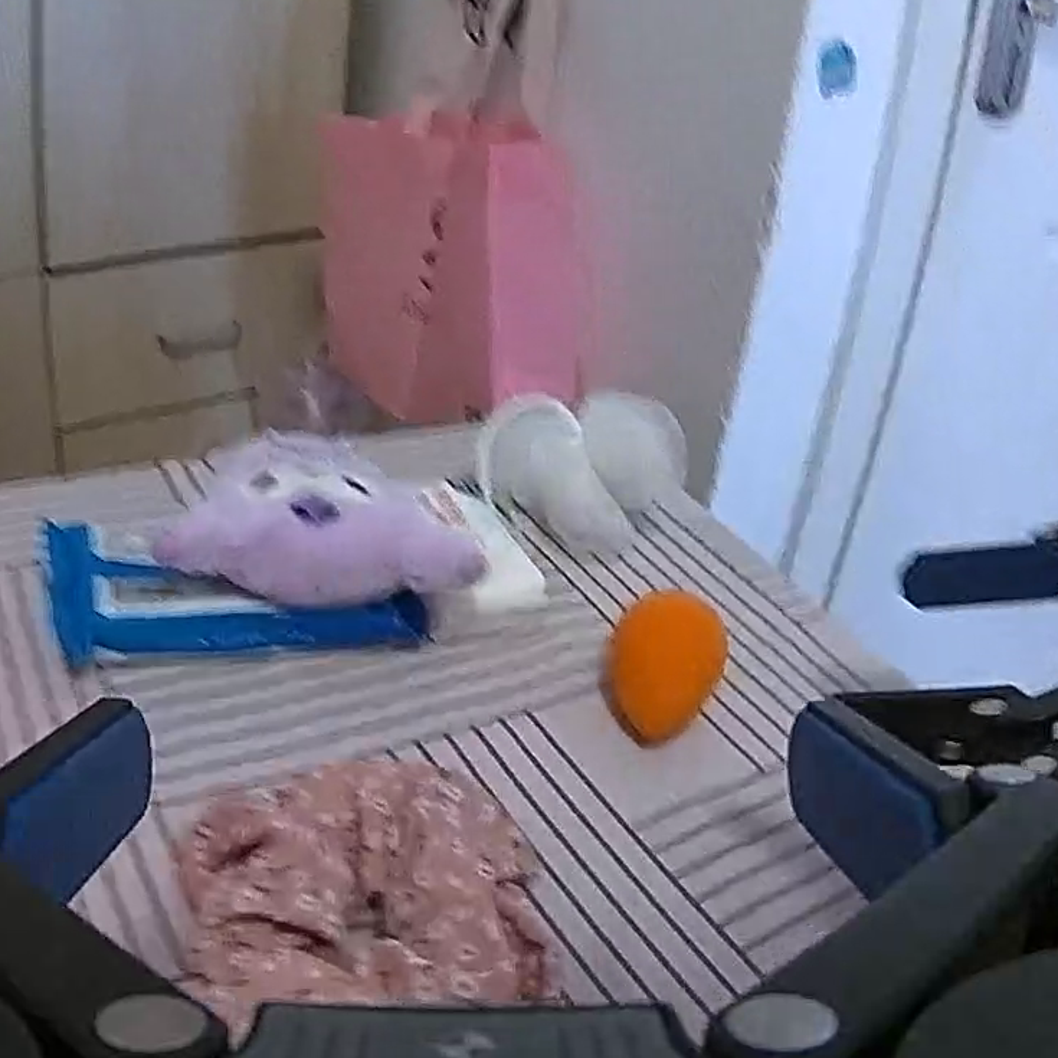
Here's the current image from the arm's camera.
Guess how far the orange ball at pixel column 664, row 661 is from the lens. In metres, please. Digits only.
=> 0.338
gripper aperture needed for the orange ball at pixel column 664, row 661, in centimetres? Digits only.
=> 3.8
